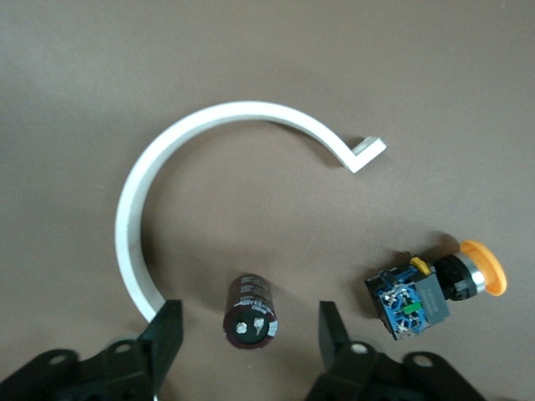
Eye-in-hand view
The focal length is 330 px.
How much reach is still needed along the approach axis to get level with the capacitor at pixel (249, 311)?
1.1 cm more.

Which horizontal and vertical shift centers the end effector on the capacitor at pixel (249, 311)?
About 0.1 cm to the left and 0.3 cm up.

